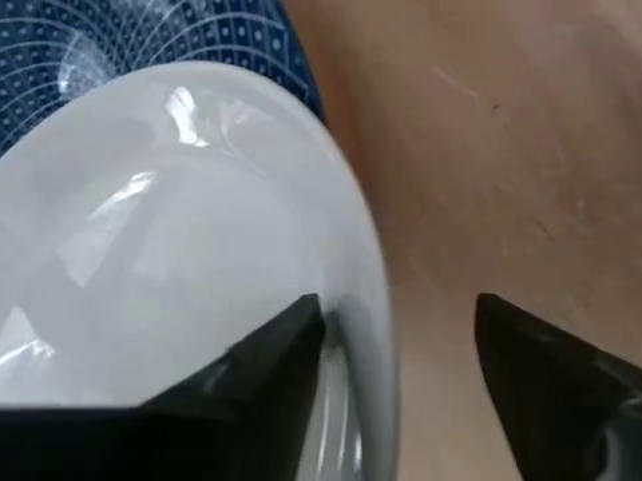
Q1. Quick one: depth of the spot at column 225, row 263? [m]
A1. About 0.131 meters.

Q2. What is the distance between the camera and the spot at column 516, row 63? [m]
A2. Depth: 0.110 meters.

Q3. If I'm looking through this camera, how far away is the spot at column 635, row 376? [m]
A3. Maybe 0.058 meters.

Q4. What distance is the spot at column 413, row 332 from the camera at? [m]
A4. 0.154 meters.

Q5. Guess how far the spot at column 478, row 28 is from the lens. [m]
A5. It's about 0.114 meters away.

Q6. distance from camera to the spot at column 206, row 138? [m]
A6. 0.135 meters.

